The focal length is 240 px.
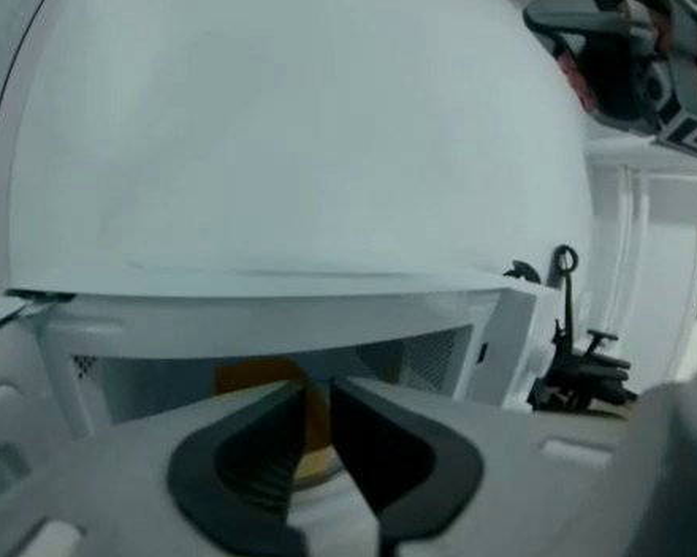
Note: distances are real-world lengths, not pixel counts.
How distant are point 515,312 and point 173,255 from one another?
577mm

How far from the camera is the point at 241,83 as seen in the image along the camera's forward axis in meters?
0.407

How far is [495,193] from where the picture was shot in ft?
2.966

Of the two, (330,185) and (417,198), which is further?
(417,198)

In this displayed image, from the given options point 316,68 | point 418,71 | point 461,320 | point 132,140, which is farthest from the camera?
point 418,71

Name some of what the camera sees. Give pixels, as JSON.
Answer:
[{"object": "open microwave", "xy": [266, 309]}, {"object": "container", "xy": [254, 375]}]

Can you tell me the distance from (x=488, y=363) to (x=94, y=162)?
74.6 cm

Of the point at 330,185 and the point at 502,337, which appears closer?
the point at 502,337

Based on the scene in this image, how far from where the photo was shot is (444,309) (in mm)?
202

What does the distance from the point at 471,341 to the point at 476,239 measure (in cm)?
75.9

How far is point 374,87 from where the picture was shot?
56.6 cm

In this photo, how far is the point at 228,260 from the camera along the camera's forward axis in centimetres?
47.7

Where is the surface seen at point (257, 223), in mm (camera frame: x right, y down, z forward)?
(-200, -122, 496)

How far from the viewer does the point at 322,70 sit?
48.8cm

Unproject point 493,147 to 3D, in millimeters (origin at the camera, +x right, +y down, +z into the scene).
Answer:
(619, -526, 866)

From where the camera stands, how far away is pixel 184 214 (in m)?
0.415

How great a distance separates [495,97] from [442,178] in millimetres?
600

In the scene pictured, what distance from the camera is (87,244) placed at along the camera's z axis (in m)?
0.317
